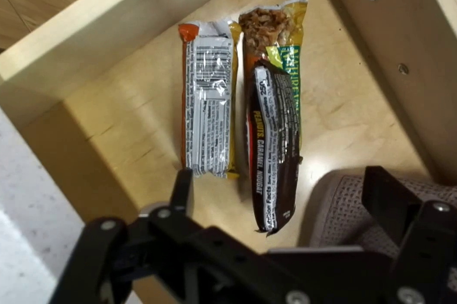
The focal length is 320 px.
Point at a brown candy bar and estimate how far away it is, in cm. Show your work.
Location: (274, 152)
Edge pixels: (268, 61), (280, 229)
Size in pixels = √((280 − 268)² + (229 − 61)²) = 168 px
Real size ≈ 11.8 cm
Depth = focal length × real size / size in pixels = 320 × 11.8 / 168 = 22.5 cm
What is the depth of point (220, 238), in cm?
9.1
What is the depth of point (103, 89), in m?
0.259
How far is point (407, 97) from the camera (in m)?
0.239
